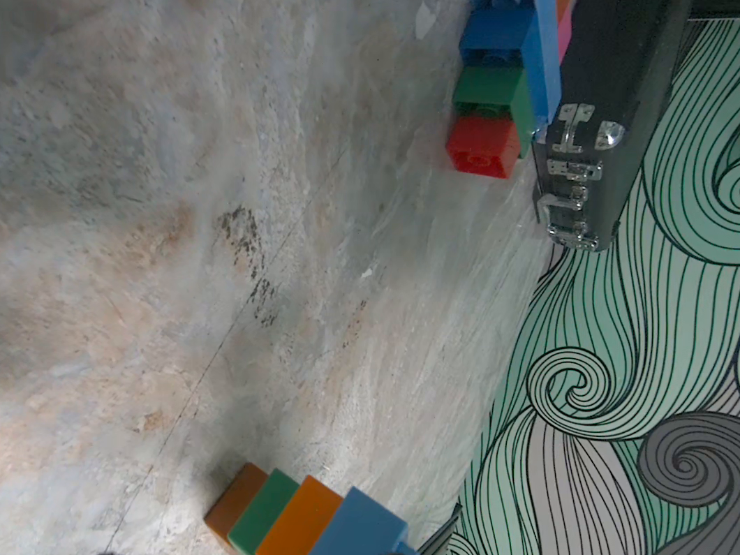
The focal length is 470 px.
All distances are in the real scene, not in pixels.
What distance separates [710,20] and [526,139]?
2.085ft

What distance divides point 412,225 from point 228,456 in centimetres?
16.7

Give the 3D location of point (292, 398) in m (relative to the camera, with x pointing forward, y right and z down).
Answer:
(0.225, -0.039, 0.056)

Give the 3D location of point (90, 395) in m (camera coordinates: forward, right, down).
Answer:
(0.119, -0.080, 0.032)

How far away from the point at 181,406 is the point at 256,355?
0.040 metres

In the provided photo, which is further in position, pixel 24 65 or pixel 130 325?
pixel 130 325

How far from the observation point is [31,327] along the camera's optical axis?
99 millimetres

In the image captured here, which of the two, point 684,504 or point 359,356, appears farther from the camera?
point 684,504

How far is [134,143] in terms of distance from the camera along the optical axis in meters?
0.114

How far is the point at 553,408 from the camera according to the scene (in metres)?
0.791

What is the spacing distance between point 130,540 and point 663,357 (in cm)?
77.0

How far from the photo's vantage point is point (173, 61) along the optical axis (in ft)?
0.392

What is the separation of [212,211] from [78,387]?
0.213 feet

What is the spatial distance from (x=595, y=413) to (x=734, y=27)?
1.687 feet

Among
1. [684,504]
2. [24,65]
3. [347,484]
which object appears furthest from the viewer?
[684,504]

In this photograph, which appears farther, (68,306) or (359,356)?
(359,356)

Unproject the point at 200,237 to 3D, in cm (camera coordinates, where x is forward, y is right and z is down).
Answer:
(14.4, -5.5, -1.2)

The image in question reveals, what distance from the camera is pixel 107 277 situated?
11.6 centimetres

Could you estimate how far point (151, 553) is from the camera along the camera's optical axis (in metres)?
0.161

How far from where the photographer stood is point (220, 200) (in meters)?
0.148

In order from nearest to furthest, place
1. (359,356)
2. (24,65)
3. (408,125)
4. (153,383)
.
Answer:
(24,65)
(153,383)
(408,125)
(359,356)

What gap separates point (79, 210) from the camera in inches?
4.10

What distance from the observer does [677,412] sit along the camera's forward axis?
749 mm
